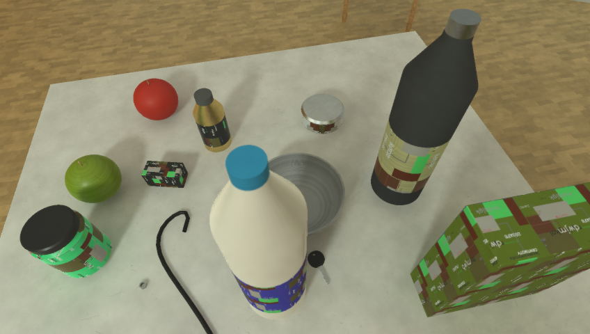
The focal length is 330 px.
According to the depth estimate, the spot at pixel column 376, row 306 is 18.5 in from the camera.
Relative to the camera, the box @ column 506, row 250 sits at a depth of 11.7 in.
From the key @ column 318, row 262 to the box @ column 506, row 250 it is 10.6 in.
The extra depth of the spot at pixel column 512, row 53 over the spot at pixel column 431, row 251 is 55.2 in.
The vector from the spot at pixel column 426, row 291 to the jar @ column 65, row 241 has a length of 18.9 in.
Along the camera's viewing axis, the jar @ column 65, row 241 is 17.0 in out.
